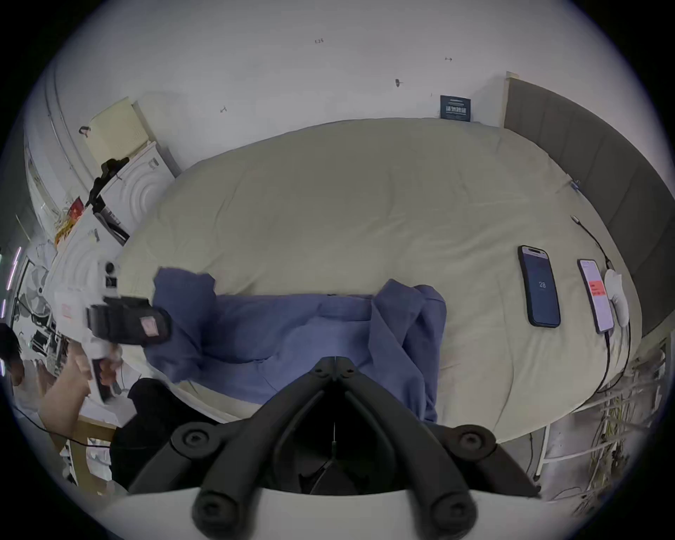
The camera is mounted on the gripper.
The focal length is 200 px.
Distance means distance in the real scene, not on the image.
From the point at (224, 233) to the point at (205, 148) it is one thousand one hundred forty-nine millimetres.
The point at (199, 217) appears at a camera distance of five hundred twelve millimetres.
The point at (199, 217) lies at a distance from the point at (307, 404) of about six hundred fifty millimetres.
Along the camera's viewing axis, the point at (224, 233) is four hundred twenty-seven millimetres out.
